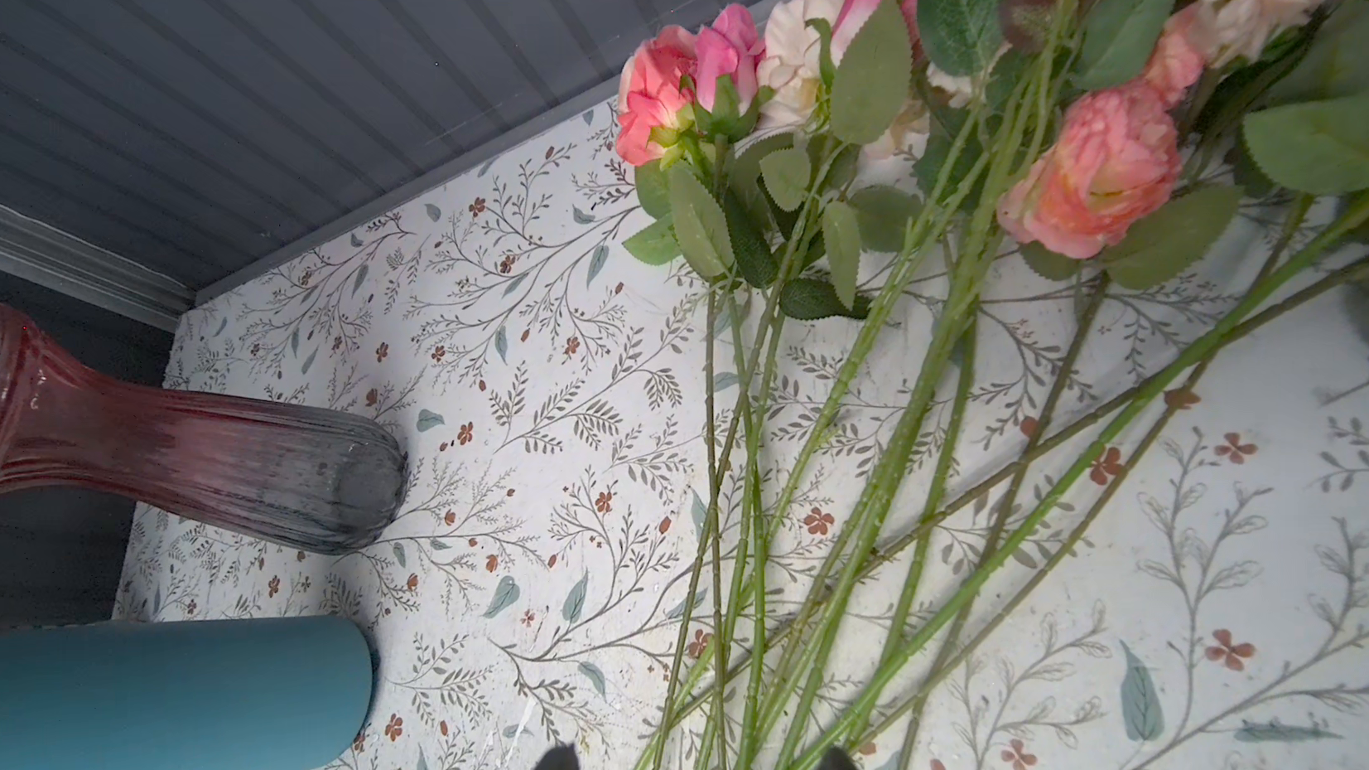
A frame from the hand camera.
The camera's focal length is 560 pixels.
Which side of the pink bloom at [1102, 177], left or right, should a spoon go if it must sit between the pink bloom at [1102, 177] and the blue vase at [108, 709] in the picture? left
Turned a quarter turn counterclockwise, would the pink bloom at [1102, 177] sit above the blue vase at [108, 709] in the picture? yes
